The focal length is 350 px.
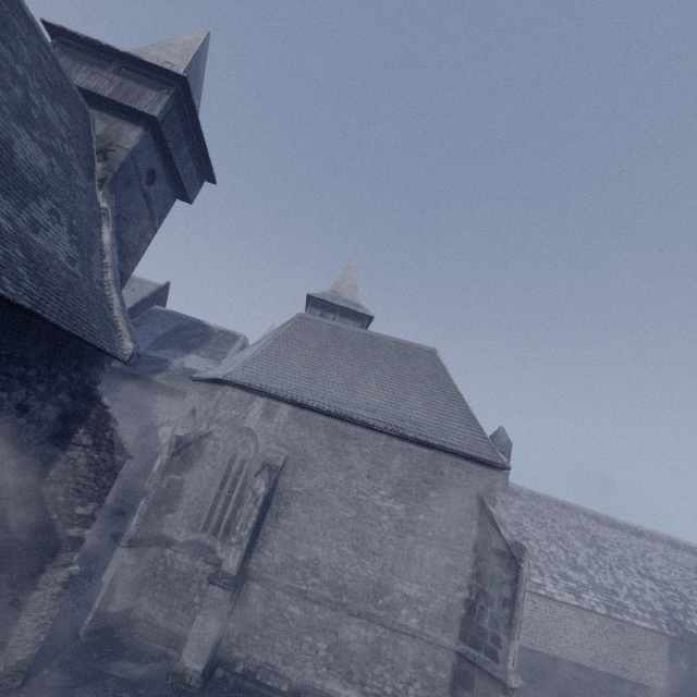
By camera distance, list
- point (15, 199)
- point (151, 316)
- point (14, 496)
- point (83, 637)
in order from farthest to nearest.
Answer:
point (151, 316) → point (83, 637) → point (14, 496) → point (15, 199)

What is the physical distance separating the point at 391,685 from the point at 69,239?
13.8 meters

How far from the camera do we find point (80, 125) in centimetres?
934

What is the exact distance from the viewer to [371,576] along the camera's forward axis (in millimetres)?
10414

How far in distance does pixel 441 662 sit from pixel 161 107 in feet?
58.1

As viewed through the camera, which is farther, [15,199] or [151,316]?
[151,316]

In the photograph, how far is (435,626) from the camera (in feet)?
32.6

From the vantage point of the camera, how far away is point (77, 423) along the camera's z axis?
794cm

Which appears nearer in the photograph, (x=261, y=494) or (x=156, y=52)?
(x=261, y=494)

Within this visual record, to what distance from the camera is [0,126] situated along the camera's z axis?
245 inches

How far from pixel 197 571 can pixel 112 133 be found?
13.3 m

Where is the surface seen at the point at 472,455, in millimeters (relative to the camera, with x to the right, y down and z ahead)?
(3990, 3463, 11250)

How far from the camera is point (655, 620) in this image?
2136 cm

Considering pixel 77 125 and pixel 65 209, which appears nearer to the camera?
pixel 65 209

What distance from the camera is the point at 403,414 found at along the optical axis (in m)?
12.5

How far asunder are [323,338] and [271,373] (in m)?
3.26

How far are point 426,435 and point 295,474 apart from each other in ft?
14.9

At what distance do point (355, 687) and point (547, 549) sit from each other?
20.0 metres

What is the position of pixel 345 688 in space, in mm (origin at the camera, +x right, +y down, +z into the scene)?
(-74, 9239, 9461)

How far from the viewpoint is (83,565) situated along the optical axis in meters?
11.9

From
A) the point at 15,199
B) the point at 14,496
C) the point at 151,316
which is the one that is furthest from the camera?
the point at 151,316

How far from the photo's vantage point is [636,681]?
20.0 m

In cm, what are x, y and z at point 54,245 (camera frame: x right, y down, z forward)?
(-605, -212, 719)
